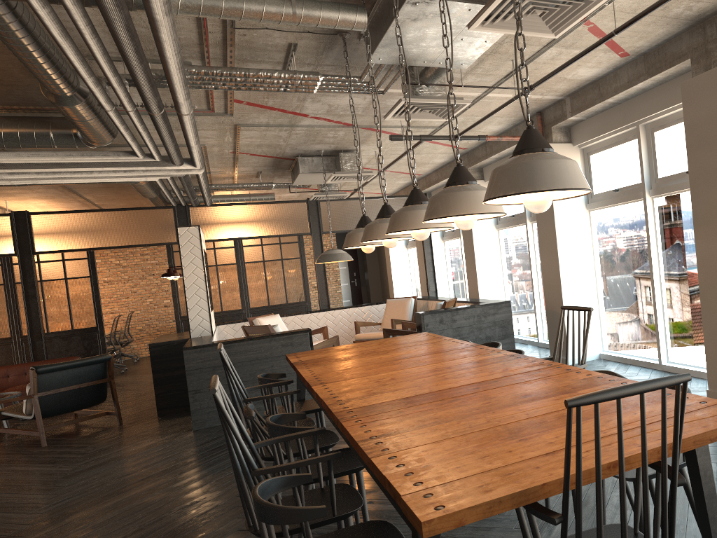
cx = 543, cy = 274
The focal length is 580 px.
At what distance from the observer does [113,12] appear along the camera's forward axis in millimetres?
2725

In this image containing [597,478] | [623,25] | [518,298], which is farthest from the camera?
[518,298]

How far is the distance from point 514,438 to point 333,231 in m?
9.28

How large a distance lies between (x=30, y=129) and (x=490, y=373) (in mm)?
4911

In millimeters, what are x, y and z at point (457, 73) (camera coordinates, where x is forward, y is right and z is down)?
(5352, -793, -1852)

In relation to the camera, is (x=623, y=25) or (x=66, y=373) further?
(x=66, y=373)

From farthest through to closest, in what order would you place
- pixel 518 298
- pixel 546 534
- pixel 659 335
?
pixel 518 298 > pixel 659 335 > pixel 546 534

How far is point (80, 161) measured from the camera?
5.63 m

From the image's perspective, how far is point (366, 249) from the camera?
422 centimetres

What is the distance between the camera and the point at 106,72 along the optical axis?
3483 mm

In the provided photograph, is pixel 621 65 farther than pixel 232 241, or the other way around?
pixel 232 241

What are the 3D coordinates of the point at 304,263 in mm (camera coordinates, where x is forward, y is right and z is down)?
(11076, -4532, -225)

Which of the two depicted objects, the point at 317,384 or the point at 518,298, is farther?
the point at 518,298

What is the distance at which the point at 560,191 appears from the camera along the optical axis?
2.06 m

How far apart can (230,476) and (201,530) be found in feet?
3.16

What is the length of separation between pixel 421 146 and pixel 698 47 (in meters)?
4.78

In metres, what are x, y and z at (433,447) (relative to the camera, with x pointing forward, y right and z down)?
(1.87, -0.35, 0.55)

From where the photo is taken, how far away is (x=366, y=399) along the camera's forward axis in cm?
267

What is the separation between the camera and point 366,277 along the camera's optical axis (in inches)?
672

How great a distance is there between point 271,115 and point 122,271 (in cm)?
941

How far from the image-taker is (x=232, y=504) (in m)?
3.68

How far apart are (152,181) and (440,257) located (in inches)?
215

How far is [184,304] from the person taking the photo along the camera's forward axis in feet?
33.3
